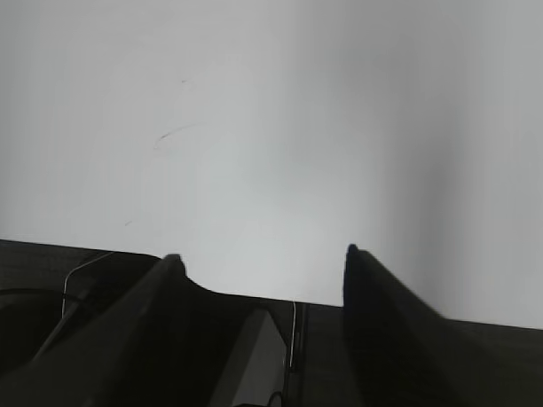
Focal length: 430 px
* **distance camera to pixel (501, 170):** 33.1 centimeters
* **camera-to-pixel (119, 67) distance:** 35.2 centimeters
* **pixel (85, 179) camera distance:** 36.1 centimeters
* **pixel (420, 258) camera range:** 34.1 centimeters
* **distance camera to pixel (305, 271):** 34.9 centimeters
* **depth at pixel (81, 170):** 36.1 centimeters
